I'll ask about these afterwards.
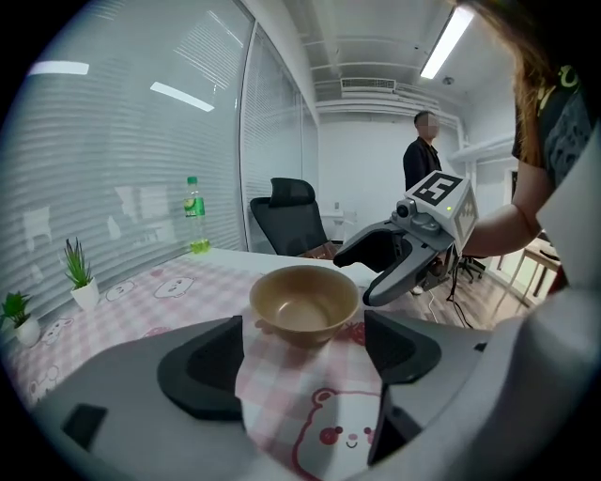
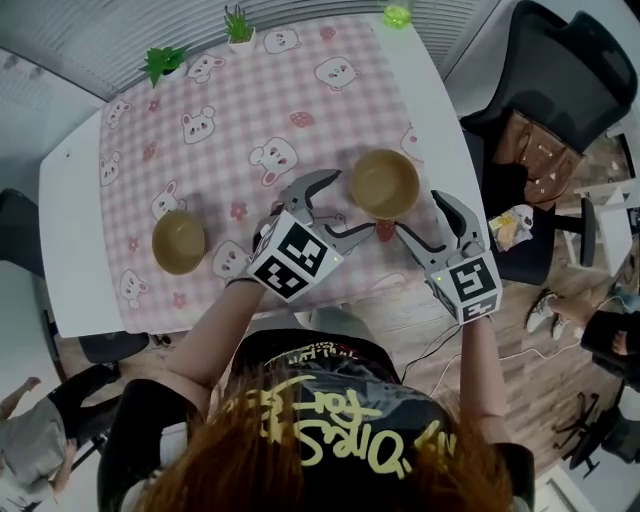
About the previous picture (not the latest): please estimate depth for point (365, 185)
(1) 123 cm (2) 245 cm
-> 2
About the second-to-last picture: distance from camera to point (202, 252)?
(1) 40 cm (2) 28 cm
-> 1
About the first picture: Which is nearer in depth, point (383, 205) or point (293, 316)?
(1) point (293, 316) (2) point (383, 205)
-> 1
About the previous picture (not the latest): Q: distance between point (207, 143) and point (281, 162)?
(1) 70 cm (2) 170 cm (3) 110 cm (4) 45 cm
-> 1
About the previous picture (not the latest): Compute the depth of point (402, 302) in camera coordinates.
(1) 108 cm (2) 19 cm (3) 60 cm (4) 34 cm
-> 2
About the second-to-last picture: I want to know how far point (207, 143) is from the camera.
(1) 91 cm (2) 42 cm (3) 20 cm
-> 2
